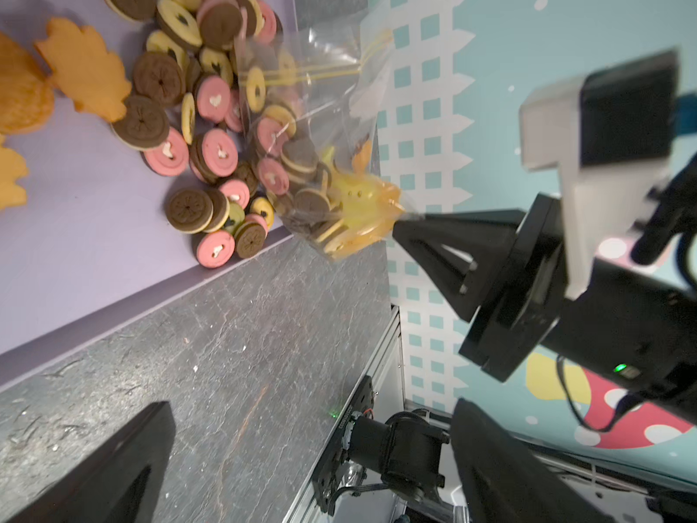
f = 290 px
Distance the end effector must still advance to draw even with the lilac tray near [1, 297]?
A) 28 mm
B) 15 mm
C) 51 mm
C
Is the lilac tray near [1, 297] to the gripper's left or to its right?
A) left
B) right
A
